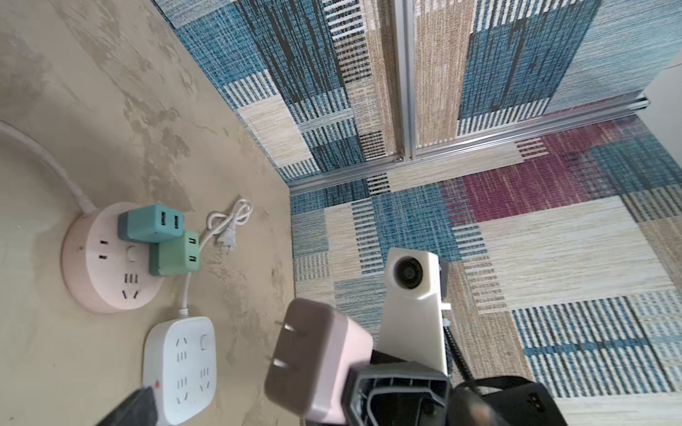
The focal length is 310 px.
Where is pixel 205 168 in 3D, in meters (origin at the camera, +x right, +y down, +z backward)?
(-0.233, -0.071, -0.502)

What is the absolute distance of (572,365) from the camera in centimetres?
71.1

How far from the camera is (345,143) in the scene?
0.871 metres

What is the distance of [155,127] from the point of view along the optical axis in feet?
1.299

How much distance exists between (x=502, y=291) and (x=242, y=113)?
0.724 metres

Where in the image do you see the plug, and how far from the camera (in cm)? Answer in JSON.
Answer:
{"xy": [317, 363], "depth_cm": 12.8}

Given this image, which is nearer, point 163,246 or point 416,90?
point 163,246

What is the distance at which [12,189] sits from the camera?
21.7cm

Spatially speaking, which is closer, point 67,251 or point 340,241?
point 67,251

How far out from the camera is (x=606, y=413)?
677mm

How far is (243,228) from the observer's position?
60.7 cm

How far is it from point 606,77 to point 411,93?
0.467 metres

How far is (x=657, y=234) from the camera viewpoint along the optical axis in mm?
762

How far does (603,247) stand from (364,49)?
0.670 meters

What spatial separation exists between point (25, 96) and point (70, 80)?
55mm

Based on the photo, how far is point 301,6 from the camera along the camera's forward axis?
1.693 ft

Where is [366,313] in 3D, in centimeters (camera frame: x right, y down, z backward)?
(5.9, 23.9, -83.1)

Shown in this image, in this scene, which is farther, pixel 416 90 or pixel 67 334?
pixel 416 90
